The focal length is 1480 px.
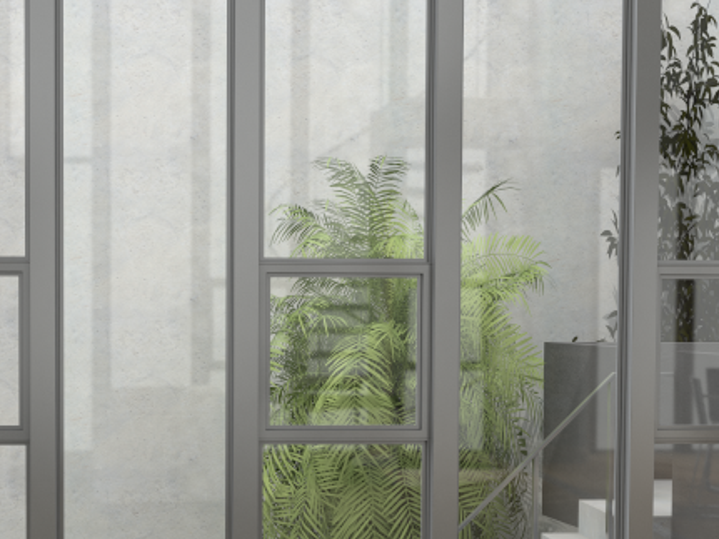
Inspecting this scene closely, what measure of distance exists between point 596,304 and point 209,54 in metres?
2.13

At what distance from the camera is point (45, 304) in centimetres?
653

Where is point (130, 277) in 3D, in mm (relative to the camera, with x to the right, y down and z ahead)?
(-1042, 37, 6700)

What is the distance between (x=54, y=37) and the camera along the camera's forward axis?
21.5 feet

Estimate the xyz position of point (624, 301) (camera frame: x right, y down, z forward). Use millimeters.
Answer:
(1222, 152, 6978)

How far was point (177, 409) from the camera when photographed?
22.0 feet

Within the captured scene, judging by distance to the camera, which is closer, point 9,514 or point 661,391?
point 9,514

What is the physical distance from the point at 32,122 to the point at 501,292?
227 centimetres

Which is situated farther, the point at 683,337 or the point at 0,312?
the point at 683,337

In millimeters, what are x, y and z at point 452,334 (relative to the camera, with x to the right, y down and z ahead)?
(422, 298, 6781)

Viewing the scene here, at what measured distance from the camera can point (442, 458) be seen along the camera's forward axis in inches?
266

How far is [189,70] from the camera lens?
676 centimetres

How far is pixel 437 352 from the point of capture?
6769 millimetres

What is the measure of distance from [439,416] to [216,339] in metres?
1.08

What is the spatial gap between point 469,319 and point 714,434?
4.18 feet

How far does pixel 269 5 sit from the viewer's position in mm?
6810

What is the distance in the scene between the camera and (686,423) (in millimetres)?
7042

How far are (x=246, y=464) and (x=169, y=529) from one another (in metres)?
0.48

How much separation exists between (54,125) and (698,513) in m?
3.48

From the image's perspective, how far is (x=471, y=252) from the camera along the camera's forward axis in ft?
22.7
